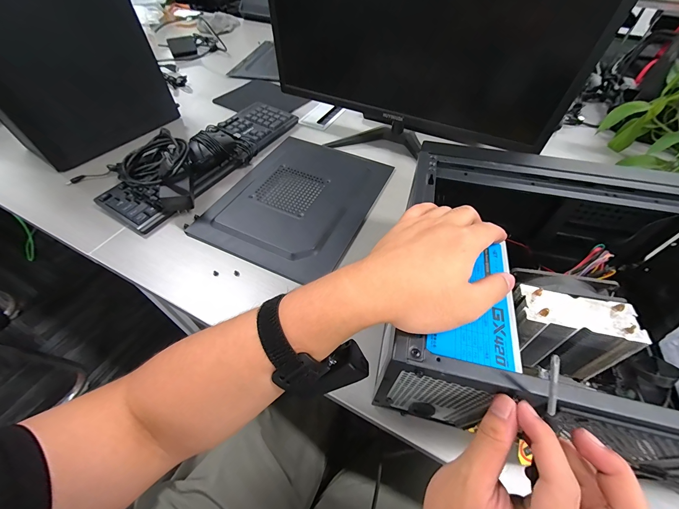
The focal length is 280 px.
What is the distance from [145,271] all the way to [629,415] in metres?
0.56

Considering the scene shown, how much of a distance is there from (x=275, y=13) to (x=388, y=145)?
0.34m

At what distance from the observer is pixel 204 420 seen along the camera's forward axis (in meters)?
0.22

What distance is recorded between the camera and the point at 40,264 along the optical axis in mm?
1279

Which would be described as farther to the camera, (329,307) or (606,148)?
(606,148)

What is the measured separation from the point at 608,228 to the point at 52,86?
119.1 cm

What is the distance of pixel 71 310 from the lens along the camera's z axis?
3.773ft

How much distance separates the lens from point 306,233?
47.9 centimetres

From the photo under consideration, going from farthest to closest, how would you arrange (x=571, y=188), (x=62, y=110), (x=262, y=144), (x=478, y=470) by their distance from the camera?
(x=62, y=110) → (x=262, y=144) → (x=571, y=188) → (x=478, y=470)

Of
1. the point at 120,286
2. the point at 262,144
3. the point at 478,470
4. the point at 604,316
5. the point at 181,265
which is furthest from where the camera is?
the point at 120,286

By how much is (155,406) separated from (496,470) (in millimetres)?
253

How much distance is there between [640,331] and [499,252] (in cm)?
12.0

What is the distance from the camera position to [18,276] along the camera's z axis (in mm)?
1212

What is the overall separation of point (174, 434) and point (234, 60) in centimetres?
110.1

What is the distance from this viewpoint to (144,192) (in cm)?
52.8

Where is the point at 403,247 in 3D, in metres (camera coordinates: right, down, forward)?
(0.049, -0.006, 0.217)

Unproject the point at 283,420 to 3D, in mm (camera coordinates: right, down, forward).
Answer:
(-89, 265, 455)

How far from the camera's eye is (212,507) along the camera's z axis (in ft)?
1.21

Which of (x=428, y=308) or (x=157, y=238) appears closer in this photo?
(x=428, y=308)

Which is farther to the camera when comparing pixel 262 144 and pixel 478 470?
pixel 262 144

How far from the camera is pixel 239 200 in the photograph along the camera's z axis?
1.722 ft

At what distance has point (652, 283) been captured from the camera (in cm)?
38.8

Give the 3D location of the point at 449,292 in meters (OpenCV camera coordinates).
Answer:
(0.074, 0.026, 0.193)
